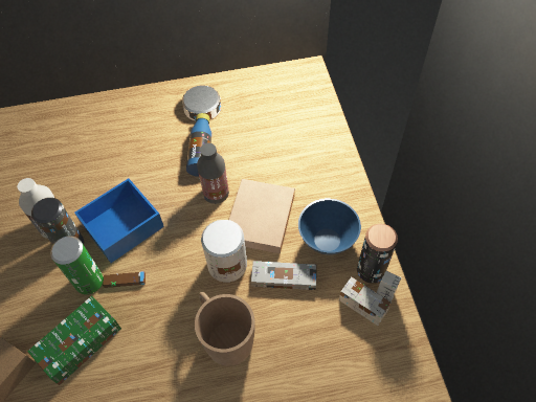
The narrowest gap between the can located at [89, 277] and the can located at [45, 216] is 4.0 centimeters.
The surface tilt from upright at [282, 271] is 90 deg.
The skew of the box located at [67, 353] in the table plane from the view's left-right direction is 47 deg.
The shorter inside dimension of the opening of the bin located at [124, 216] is 10.0 centimeters.
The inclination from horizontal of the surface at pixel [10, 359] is 0 deg.
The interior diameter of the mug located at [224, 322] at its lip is 8.6 centimeters.
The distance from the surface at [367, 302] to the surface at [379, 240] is 11.8 centimeters.
